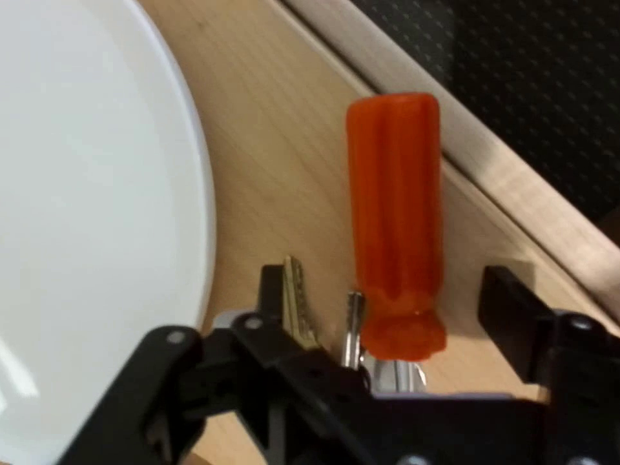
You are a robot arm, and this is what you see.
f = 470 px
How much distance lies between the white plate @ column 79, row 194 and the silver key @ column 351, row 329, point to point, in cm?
approximately 13.7 centimeters
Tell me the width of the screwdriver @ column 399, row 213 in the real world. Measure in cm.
approximately 3.0 centimeters
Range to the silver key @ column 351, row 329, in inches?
approximately 7.0 inches
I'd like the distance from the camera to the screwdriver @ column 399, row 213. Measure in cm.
approximately 15.5 centimeters
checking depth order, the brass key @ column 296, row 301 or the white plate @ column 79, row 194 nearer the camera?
the brass key
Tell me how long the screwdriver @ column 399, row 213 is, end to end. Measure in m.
approximately 0.089 meters
